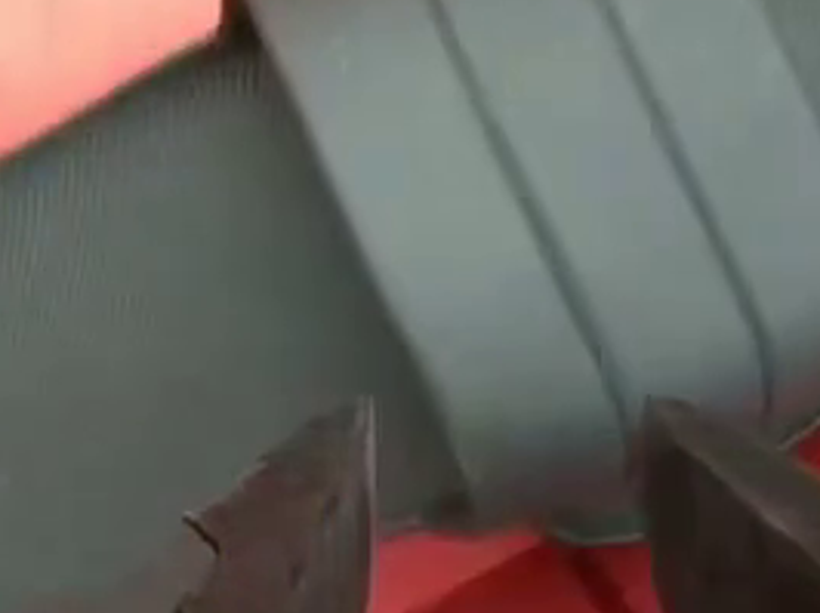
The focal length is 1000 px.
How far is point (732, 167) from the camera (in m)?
0.133
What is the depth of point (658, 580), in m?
0.099
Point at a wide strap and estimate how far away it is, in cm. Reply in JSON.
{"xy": [571, 146], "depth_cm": 13.3}
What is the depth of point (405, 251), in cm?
13.2
